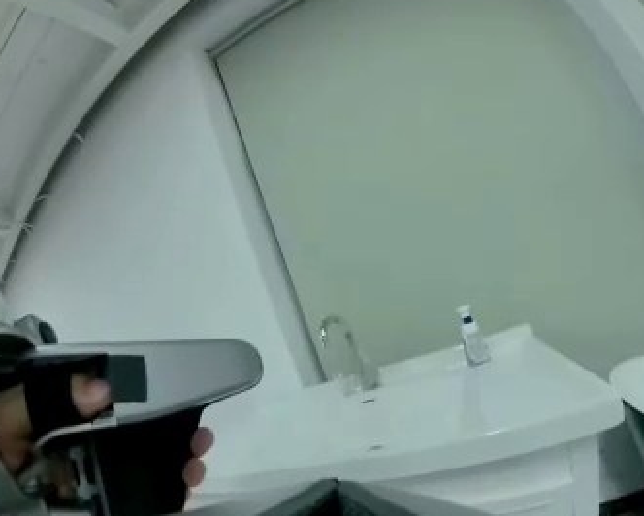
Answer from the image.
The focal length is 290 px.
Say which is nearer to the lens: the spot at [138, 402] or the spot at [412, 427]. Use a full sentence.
Between the spot at [138, 402] and the spot at [412, 427], the lens is nearest to the spot at [138, 402].
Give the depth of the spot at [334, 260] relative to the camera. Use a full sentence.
The distance between the lens and the spot at [334, 260] is 107.6 centimeters.
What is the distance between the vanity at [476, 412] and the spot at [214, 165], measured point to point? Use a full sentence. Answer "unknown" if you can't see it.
The distance of the vanity at [476, 412] from the spot at [214, 165] is about 115.7 centimeters.
